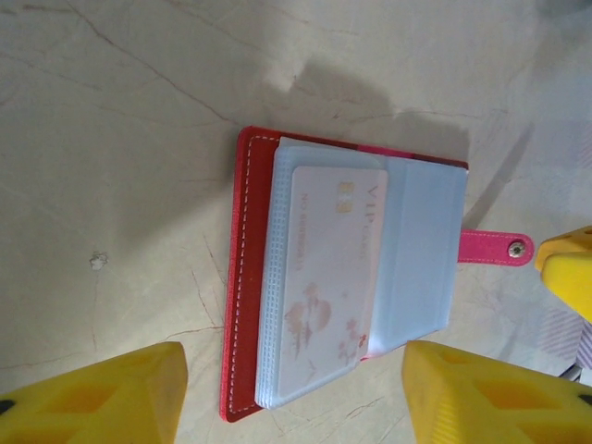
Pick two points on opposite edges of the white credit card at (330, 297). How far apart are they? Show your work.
Physical span ≈ 8.7 cm
Opposite edges: (325, 381), (340, 167)
Span in pixels = √((340 - 325)² + (381 - 167)²) = 215 px
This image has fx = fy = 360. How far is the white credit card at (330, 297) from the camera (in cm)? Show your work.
Depth = focal length · physical span / span in pixels = 360 · 8.7 / 215 = 14.6 cm
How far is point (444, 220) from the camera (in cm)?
19.8
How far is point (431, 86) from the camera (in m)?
0.186
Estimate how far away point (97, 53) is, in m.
0.089
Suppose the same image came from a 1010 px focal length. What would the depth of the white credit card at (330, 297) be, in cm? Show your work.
Depth = focal length · physical span / span in pixels = 1010 · 8.7 / 215 = 40.9 cm
